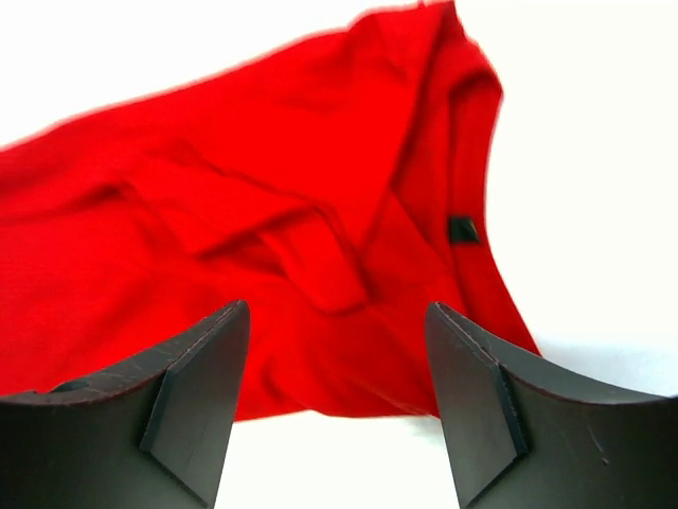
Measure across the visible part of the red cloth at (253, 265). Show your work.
Actual size ≈ 22.7 cm
Endpoints: (227, 72), (274, 414)
Size in pixels = √((274 - 227)² + (414 - 72)²) = 345 px
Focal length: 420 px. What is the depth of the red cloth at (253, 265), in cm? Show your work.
Distance from the camera = focal length · actual size / size in pixels = 420 · 22.7 / 345 = 27.6 cm
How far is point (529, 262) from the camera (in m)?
0.226
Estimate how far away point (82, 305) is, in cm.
28.9
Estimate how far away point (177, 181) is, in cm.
26.8
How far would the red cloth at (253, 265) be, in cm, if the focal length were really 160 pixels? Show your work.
Distance from the camera = focal length · actual size / size in pixels = 160 · 22.7 / 345 = 10.5 cm
